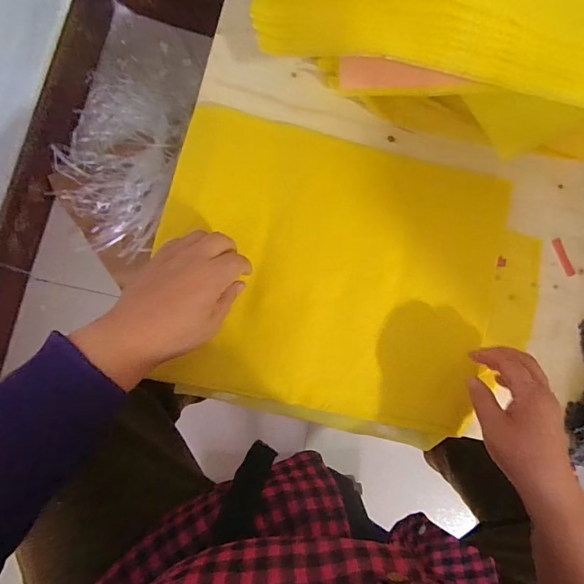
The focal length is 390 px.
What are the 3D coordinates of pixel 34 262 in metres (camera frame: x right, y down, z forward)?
(-0.498, -0.055, 0.812)

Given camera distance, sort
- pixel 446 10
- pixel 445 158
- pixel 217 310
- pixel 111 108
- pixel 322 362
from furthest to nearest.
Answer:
pixel 111 108 → pixel 445 158 → pixel 322 362 → pixel 217 310 → pixel 446 10

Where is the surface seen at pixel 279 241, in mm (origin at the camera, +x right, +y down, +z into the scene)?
(-10, -52, 412)

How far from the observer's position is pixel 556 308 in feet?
1.390

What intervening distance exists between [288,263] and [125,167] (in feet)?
1.816

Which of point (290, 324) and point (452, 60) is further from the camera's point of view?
point (290, 324)

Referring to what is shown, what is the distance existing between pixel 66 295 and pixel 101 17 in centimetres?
57.4

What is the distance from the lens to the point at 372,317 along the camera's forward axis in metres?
0.405

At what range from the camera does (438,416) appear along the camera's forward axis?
0.395 m

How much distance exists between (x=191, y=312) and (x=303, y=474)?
0.644ft

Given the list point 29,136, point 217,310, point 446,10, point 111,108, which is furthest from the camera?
point 111,108

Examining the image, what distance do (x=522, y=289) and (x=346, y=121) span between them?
10.97 inches

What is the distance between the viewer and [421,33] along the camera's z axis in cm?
25.0

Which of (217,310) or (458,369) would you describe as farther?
(458,369)

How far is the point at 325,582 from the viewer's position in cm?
21.9

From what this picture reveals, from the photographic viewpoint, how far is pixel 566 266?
0.435 meters

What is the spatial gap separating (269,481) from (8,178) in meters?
0.671

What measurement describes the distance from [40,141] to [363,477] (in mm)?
892

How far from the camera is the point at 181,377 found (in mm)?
386

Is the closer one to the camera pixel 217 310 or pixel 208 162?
pixel 217 310

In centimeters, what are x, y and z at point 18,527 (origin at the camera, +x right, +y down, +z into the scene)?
(-19.8, 17.4, 29.4)

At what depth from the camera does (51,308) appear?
82.8cm

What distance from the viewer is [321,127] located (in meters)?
0.445
